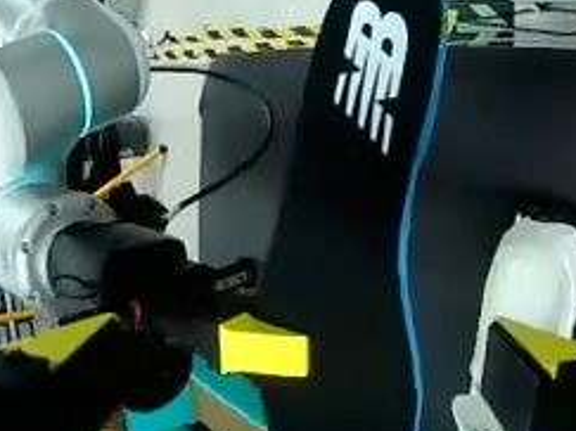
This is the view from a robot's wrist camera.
(1) Give me the range from the camera to the white logo. (in cm)
Solution: I'd say 20 centimeters.
